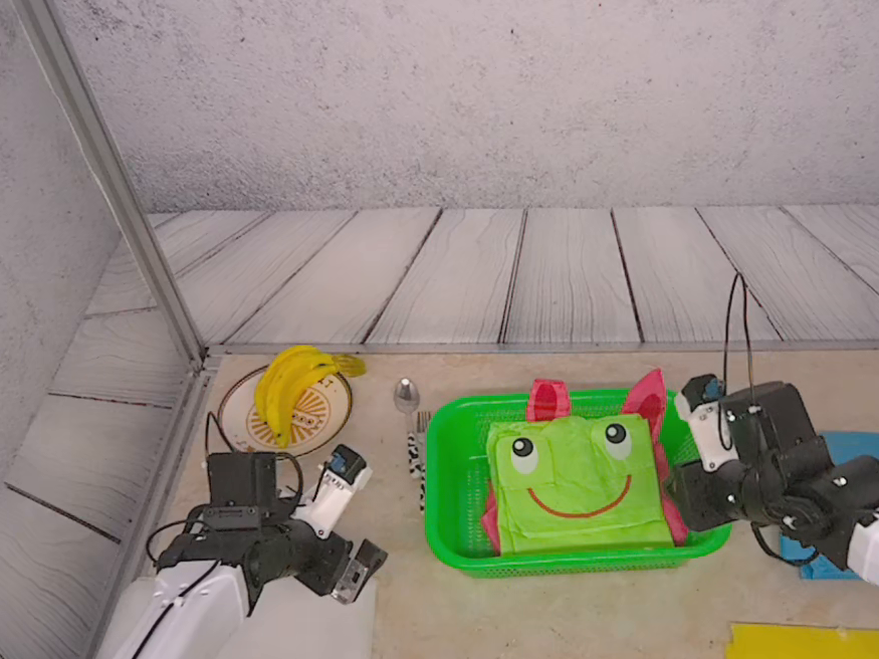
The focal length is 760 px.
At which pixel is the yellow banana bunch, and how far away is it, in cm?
(292, 370), 112.3 cm
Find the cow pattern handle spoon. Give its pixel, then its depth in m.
(408, 396), 1.159 m
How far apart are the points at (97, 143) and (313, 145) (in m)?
0.269
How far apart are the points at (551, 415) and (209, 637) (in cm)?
58.4
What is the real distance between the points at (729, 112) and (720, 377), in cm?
42.0
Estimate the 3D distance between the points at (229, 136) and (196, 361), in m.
0.421
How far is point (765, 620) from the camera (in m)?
0.937
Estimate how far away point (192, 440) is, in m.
1.148
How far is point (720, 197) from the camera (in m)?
1.068
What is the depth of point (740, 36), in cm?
90.4
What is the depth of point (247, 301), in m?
1.205
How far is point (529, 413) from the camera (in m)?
1.051
